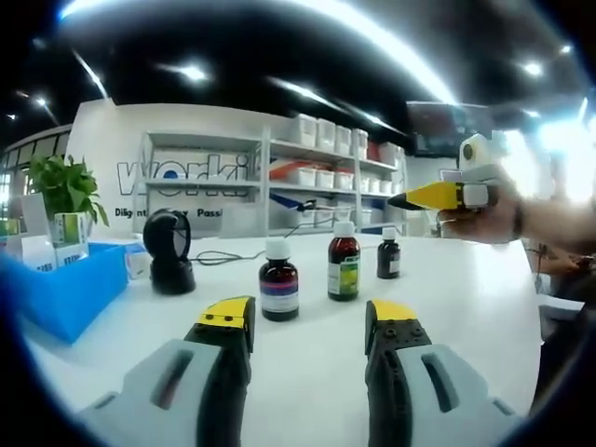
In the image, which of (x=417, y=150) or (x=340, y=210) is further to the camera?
(x=340, y=210)

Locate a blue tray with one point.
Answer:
[65, 289]

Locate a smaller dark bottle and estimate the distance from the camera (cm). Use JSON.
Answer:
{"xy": [388, 253], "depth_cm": 35.5}

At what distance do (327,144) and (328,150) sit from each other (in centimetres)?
13.7

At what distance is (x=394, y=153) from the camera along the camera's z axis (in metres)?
3.449

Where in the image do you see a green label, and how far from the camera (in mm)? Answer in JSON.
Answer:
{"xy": [342, 268], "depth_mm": 273}

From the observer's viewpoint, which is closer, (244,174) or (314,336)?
(314,336)

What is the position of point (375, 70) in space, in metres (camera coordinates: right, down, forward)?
(0.958, -1.954, 1.947)

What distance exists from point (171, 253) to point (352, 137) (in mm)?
3147

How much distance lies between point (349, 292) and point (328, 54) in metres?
2.533

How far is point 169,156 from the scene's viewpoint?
1.885 metres

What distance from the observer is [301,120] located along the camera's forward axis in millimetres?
2424

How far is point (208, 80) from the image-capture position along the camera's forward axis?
6.019 ft

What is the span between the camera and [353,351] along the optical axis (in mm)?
153

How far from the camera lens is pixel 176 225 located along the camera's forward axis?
27.9cm

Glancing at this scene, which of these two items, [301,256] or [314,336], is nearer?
[314,336]

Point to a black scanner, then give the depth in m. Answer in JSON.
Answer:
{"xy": [169, 251], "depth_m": 0.259}

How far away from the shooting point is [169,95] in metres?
1.818

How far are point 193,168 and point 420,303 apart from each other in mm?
2528

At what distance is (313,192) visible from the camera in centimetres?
262.3

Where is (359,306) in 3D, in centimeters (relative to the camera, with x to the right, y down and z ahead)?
(7.9, 12.5, 24.9)
